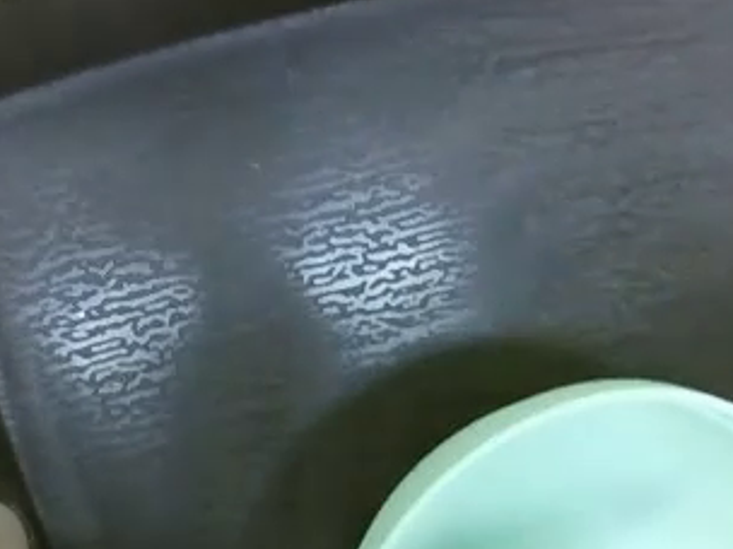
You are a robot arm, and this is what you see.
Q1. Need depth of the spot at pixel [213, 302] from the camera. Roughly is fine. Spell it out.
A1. Eighteen centimetres.

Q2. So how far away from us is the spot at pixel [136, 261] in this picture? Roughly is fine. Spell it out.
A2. Eighteen centimetres.

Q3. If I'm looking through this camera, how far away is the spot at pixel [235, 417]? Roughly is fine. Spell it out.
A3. Nineteen centimetres.

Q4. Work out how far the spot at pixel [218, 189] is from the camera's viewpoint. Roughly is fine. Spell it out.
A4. Eighteen centimetres.

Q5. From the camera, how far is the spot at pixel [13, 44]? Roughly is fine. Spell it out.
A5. Sixteen centimetres.

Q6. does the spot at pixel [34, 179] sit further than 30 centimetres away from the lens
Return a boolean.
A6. False

